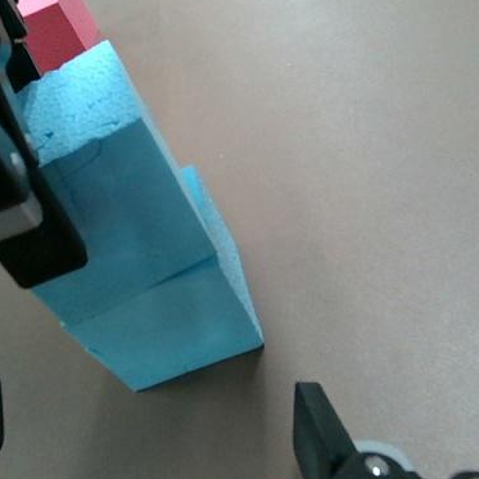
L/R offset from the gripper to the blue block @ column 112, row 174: 1.0cm left.
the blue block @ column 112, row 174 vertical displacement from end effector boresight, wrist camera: 7.3cm up.
